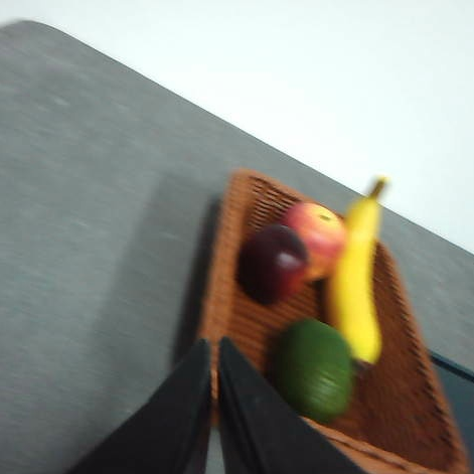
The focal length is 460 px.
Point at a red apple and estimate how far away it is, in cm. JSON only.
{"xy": [319, 232], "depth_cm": 41.2}
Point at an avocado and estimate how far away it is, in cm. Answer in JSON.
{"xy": [315, 367], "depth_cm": 30.2}
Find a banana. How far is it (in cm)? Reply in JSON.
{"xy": [354, 281], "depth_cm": 42.0}
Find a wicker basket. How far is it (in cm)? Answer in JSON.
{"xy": [410, 404], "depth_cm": 34.1}
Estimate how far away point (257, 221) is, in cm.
47.0
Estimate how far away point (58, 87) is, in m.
0.53
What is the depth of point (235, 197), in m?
0.40
